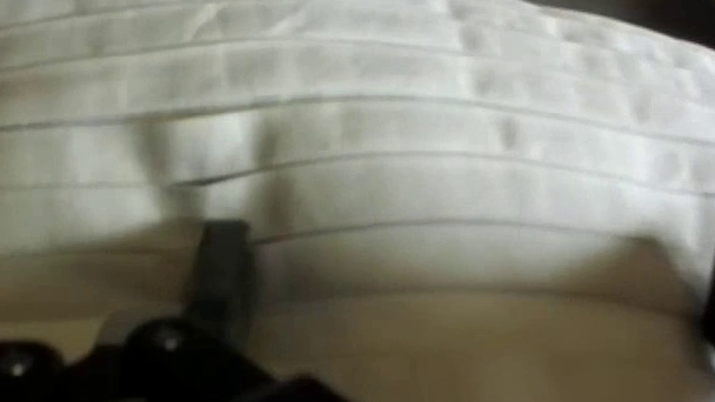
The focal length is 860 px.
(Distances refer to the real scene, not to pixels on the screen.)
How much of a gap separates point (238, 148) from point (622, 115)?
0.079 m

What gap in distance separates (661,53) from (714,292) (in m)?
0.061

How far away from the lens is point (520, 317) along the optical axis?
0.154 metres

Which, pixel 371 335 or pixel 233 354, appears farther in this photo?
pixel 371 335

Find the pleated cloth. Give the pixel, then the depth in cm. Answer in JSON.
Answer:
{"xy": [367, 73], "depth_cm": 16.9}

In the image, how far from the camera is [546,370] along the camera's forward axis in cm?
15.0

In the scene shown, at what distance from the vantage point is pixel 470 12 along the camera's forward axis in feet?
0.618

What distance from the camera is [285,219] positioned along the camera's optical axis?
15.4cm

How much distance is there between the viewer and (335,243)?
153mm

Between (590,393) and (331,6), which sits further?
(331,6)

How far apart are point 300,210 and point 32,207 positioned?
48mm

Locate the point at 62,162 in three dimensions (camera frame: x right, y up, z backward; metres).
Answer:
(-0.054, 0.007, -0.154)

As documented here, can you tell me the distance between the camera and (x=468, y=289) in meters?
0.154

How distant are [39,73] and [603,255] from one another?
0.111 meters

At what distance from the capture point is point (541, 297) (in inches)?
6.19

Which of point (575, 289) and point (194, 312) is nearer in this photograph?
point (194, 312)

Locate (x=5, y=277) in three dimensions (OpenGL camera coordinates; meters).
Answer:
(-0.061, -0.013, -0.146)

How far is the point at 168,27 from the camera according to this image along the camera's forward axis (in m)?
0.171
